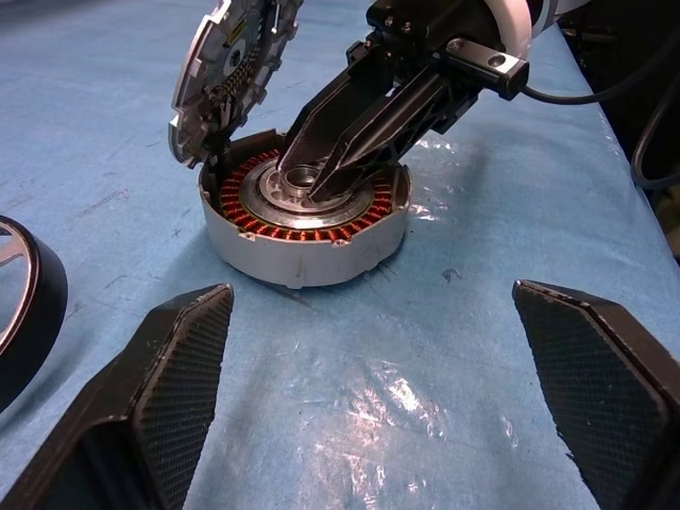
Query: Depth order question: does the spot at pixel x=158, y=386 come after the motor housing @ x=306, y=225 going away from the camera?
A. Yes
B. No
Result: B
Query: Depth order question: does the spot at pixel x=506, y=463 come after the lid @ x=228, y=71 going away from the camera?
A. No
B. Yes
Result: A
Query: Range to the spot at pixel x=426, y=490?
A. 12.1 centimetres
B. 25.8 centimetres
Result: A
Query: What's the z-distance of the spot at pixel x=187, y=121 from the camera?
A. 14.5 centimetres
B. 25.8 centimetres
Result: A
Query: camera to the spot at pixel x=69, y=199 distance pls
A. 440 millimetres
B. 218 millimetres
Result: B
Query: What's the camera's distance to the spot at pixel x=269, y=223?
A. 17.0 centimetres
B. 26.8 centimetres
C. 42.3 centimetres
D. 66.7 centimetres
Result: A
